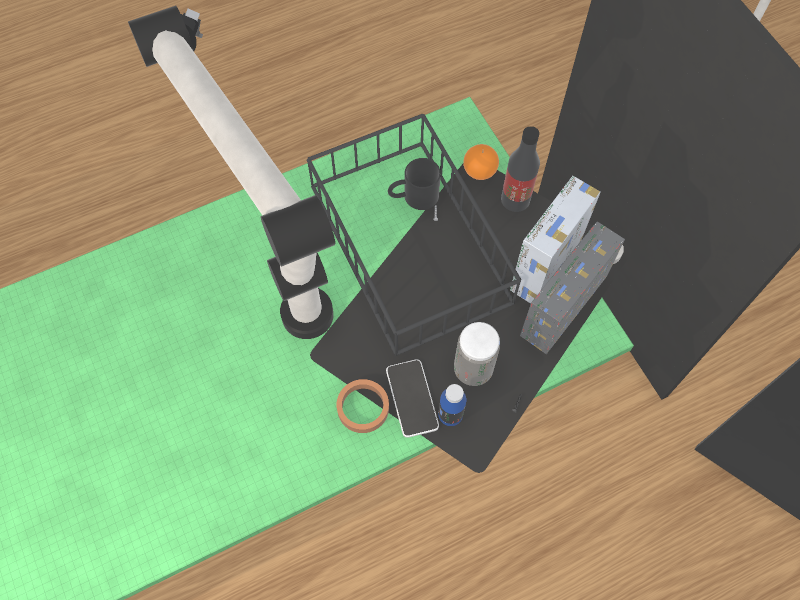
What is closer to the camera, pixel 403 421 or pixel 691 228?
pixel 403 421

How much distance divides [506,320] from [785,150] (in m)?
0.574

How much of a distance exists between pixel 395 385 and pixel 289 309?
0.249 meters

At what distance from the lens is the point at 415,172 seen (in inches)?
69.72

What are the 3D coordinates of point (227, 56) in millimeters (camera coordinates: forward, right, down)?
(2819, -562, -794)

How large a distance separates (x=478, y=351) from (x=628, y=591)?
98.4 centimetres

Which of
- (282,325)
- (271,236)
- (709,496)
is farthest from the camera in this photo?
(709,496)

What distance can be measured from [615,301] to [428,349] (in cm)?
87.4

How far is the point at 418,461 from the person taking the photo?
2259 millimetres

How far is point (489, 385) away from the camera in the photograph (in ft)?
5.312

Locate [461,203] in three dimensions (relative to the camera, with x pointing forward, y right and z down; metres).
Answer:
(1.740, 0.124, -0.194)

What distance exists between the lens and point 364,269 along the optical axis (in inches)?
62.99

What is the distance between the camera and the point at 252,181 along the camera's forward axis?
1.248 metres

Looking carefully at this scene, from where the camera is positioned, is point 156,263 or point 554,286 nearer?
point 554,286

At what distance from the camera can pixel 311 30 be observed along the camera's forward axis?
2.865 meters

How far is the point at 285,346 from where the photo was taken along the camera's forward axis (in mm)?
1651

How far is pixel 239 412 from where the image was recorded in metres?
1.596

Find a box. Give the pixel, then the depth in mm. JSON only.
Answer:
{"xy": [571, 287], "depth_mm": 1533}
